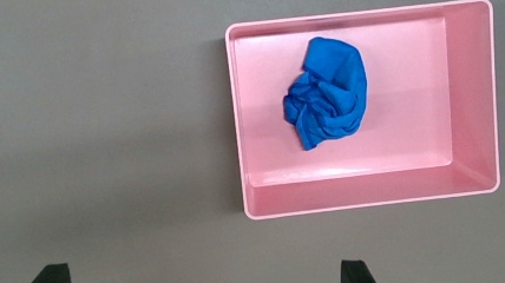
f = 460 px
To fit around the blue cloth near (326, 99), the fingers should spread 99 mm.
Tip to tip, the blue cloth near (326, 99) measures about 153 mm.
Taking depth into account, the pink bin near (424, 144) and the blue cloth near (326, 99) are 173 mm apart.
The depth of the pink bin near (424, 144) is 652 mm.
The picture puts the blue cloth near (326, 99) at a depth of 598 mm.
